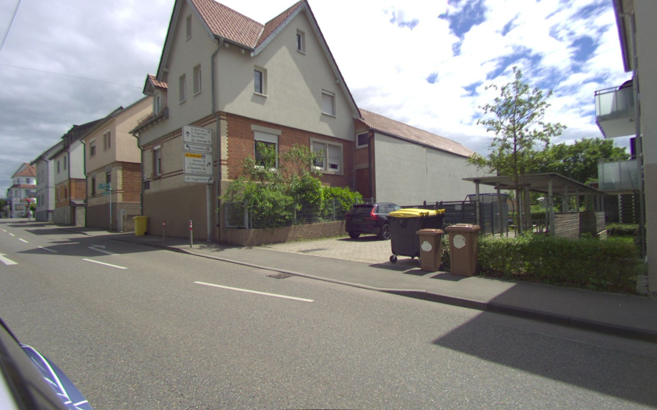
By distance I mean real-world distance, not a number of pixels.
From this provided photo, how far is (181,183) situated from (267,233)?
6022mm

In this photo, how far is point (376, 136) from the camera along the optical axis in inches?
773

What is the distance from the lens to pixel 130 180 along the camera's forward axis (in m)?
24.3

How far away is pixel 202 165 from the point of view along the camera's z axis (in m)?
13.9

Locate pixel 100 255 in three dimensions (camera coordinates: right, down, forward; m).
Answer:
(-7.15, 1.61, 10.93)

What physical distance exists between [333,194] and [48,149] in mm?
45007

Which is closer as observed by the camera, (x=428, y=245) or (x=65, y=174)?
(x=428, y=245)

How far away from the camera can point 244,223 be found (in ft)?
43.3

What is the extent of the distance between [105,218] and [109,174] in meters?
3.21

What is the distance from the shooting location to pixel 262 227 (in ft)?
44.1

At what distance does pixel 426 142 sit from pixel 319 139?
9.70m

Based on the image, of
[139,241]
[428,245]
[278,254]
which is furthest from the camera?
[139,241]

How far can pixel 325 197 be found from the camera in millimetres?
16802

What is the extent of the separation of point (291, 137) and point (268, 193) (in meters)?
4.74

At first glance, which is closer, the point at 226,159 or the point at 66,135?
the point at 226,159

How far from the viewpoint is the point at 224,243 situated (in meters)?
13.3

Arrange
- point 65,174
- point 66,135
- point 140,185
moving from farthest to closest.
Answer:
1. point 66,135
2. point 65,174
3. point 140,185

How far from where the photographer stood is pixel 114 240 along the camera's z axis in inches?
664

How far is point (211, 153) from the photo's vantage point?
14191mm

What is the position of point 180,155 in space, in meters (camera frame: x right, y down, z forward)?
(-6.98, -2.30, 16.71)

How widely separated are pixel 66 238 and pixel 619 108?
25723mm

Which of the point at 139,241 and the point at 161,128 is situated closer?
the point at 139,241

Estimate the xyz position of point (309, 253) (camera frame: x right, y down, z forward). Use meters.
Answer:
(-0.43, 1.47, 10.35)
